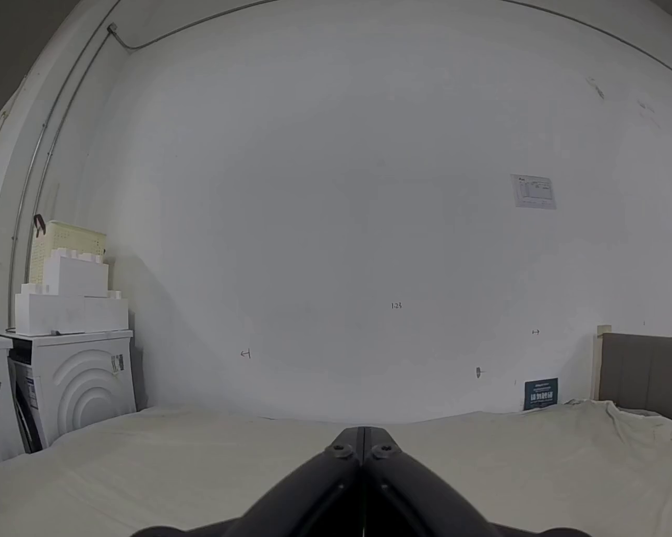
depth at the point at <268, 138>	53.1 in.
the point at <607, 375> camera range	31.6 in.
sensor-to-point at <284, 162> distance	51.7 in.
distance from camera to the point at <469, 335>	42.4 in.
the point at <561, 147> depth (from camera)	44.5 in.
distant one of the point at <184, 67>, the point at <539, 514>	The point at <184, 67>.
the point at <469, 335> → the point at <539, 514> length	30.7 in.
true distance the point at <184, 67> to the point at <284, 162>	48.9 in.
